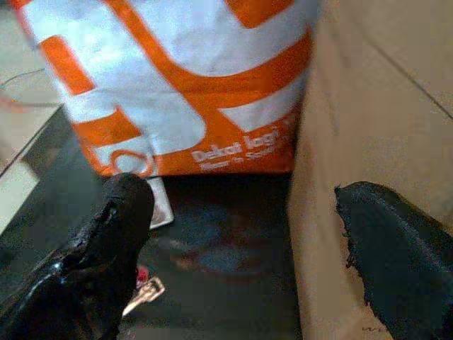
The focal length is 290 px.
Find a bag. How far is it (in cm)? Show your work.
Pixel: (191, 93)
Opposite edges: (56, 88), (303, 88)
Size in pixels = 303 − 56 = 247 px
True size ≈ 23.2 cm
Depth = focal length × true size ÷ size in pixels = 290 × 23.2 ÷ 247 = 27.2 cm
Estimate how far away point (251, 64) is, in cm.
22.1
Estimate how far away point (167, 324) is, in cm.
25.0
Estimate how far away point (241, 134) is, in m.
0.271
